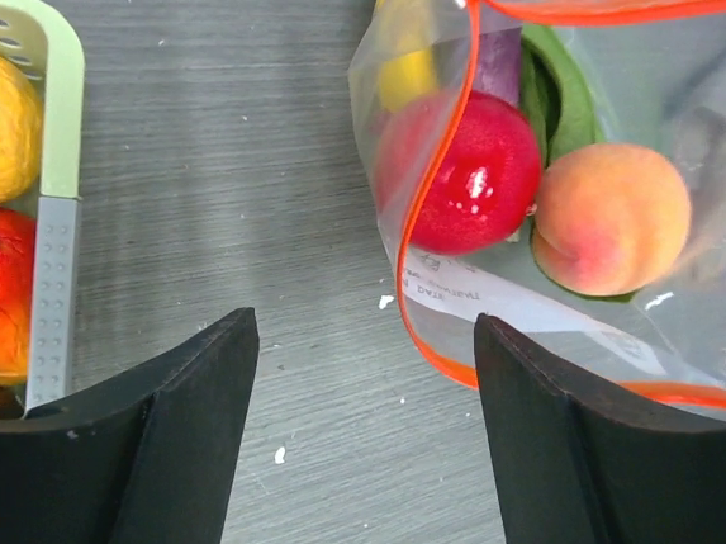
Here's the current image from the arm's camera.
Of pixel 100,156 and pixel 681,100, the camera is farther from pixel 681,100.
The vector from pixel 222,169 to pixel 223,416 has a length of 17.9cm.
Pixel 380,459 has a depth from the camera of 30.4cm.
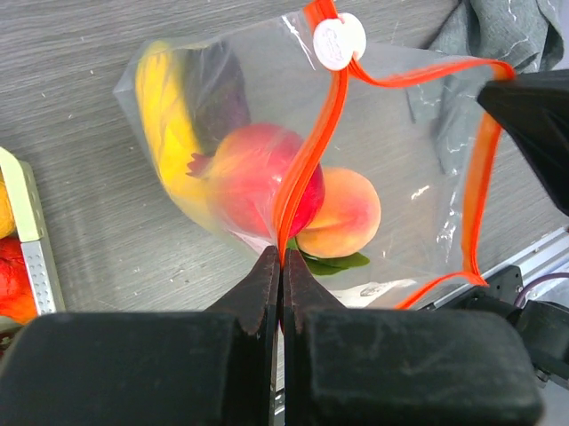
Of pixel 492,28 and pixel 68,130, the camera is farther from pixel 492,28.
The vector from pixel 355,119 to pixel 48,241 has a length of 33.5cm.
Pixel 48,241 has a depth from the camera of 29.5cm.
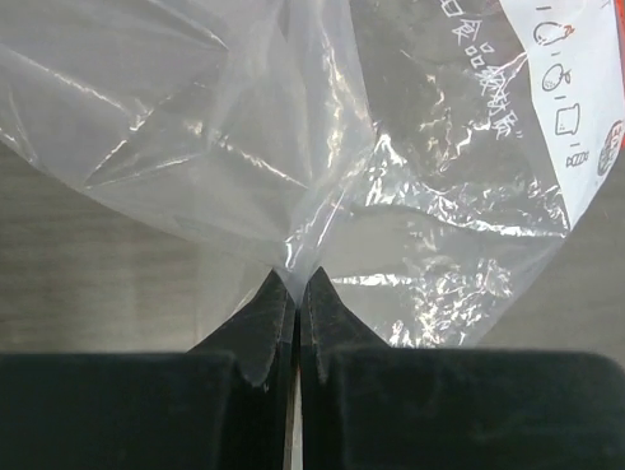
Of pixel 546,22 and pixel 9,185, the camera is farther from pixel 9,185.
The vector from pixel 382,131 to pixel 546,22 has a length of 10.3cm.
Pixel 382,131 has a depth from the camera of 26.8cm.
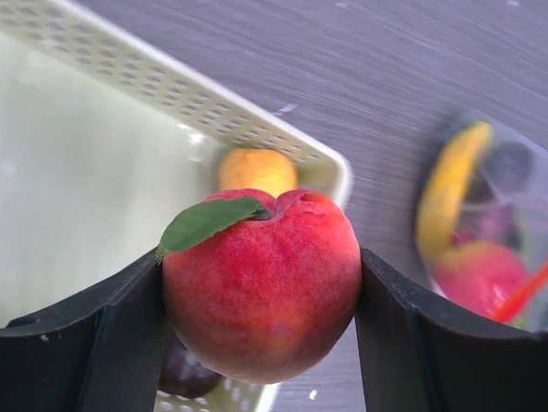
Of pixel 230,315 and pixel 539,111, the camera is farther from pixel 539,111.
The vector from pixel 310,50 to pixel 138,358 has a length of 31.6cm.
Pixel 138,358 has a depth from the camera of 10.1cm.
